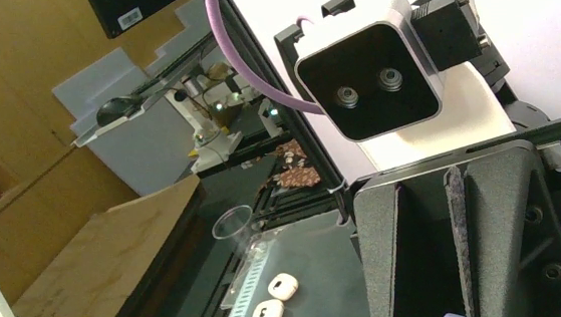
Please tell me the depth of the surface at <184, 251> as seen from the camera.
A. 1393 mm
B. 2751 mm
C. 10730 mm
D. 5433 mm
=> B.
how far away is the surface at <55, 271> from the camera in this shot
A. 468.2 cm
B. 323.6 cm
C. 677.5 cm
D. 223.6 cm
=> B.
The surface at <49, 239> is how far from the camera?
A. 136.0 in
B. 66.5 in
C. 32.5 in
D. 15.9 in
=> A.
